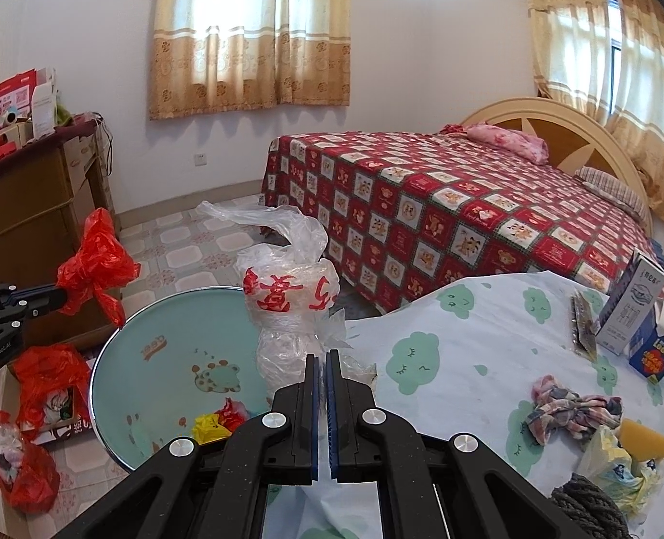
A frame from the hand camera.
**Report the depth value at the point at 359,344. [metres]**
It's 0.291 m away.

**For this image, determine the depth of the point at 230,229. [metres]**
1.737 m or so.

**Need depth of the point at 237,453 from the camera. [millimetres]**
The point at 237,453 sits about 59 mm away.

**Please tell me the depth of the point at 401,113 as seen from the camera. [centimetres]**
I'd say 264.5 cm.

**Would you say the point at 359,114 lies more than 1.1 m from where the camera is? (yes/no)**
Yes

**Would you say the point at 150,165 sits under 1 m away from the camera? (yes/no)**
No

